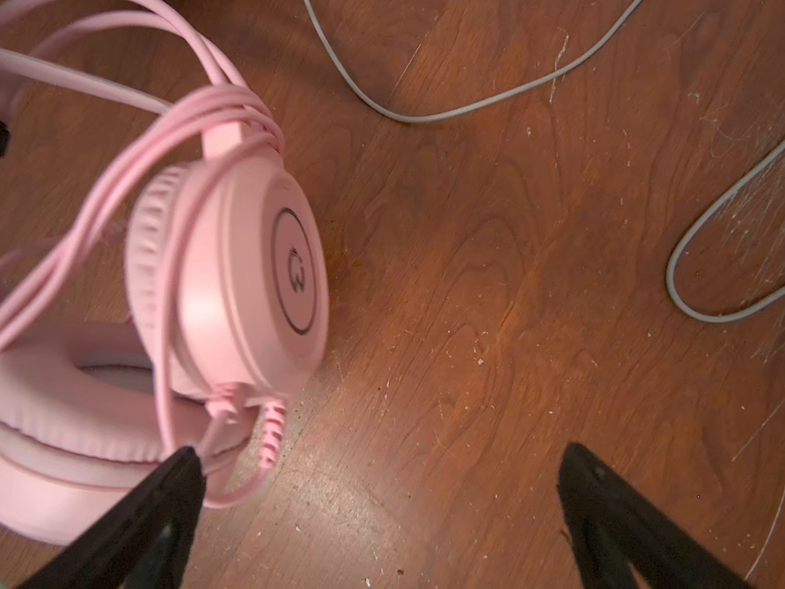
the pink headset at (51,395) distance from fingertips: 4.5 inches.
